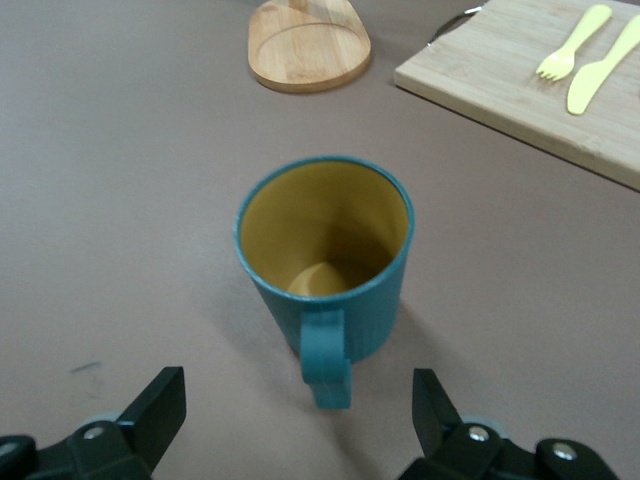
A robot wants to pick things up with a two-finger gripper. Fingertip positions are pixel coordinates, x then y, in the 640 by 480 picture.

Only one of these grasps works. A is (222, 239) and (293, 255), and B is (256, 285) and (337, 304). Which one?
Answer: A

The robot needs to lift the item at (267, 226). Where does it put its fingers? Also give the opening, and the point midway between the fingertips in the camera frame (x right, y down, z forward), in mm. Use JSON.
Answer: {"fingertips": [[266, 333], [427, 250]], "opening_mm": 90, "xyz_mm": [13, 22, 189]}

